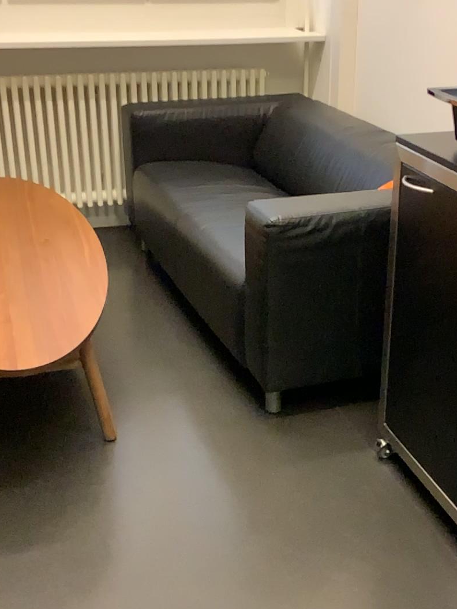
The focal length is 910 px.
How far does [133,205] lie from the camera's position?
397 cm

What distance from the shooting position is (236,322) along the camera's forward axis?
2.79 metres

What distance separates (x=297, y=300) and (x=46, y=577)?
1.00 metres

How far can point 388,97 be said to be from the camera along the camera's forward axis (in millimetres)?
3591

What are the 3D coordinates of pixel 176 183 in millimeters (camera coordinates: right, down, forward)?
(-213, -496, 3764)

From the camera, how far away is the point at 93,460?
8.32 ft

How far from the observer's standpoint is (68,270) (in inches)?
109

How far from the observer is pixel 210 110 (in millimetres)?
4004

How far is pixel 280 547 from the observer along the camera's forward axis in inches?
85.9

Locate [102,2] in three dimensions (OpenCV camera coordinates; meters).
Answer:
(-0.58, -1.39, 4.24)

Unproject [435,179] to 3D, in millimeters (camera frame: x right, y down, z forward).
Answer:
(467, -282, 2032)

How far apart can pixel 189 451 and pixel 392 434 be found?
572mm

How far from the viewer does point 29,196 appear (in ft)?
11.5

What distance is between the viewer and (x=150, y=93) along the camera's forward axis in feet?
13.9
